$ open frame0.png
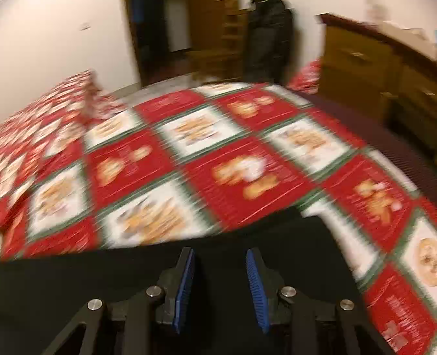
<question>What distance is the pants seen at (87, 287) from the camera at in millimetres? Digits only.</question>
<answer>108</answer>
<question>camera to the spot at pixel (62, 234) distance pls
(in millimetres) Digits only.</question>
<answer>144</answer>
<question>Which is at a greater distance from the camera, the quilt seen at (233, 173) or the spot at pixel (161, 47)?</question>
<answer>spot at pixel (161, 47)</answer>
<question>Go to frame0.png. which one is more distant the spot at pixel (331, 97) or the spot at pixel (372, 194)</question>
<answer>spot at pixel (331, 97)</answer>
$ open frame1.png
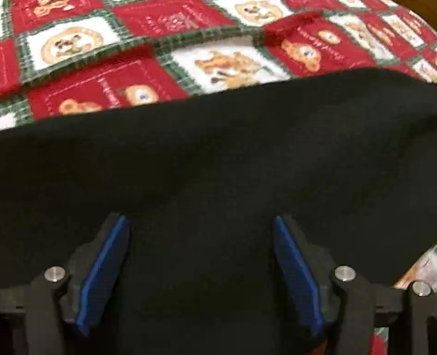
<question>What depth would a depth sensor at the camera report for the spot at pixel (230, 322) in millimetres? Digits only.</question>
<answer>101</answer>
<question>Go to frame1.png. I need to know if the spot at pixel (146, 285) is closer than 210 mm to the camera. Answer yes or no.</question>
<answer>yes</answer>
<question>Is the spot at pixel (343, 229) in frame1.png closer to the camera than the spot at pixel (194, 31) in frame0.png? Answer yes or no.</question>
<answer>yes</answer>
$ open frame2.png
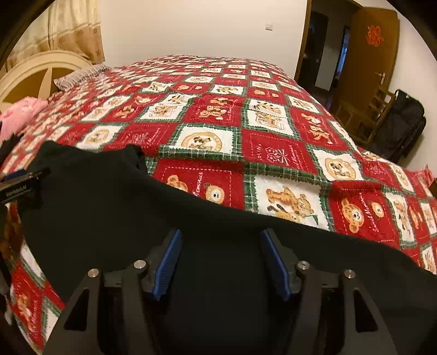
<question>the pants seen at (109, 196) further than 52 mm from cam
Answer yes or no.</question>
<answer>yes</answer>
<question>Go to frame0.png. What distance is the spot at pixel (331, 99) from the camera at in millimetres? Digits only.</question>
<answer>661</answer>
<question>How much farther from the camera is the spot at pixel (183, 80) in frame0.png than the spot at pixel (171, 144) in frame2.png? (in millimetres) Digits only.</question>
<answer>2019</answer>
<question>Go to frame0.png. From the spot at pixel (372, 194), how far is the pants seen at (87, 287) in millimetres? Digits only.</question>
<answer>271</answer>
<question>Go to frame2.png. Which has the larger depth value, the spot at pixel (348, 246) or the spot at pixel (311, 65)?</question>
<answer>spot at pixel (311, 65)</answer>
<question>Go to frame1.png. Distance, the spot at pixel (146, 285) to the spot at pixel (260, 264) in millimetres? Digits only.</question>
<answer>47</answer>
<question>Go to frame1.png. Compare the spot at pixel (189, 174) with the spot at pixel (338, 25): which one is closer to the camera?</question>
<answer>spot at pixel (189, 174)</answer>
